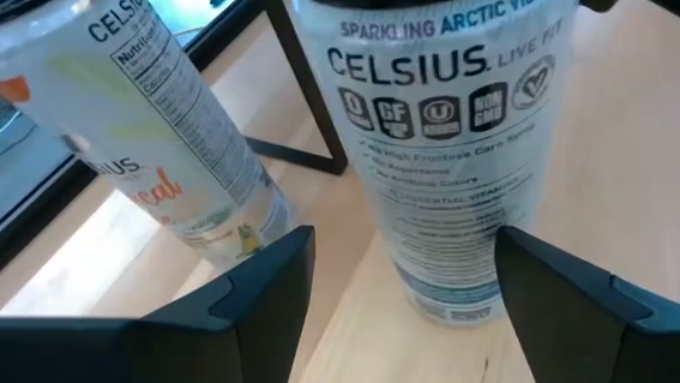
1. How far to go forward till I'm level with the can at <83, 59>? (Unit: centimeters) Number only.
2.3
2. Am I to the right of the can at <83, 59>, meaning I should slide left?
Yes.
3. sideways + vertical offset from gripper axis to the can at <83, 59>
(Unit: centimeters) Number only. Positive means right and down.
(-9.5, -4.8)
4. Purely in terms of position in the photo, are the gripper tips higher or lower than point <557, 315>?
Higher.
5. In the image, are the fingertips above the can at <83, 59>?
No.
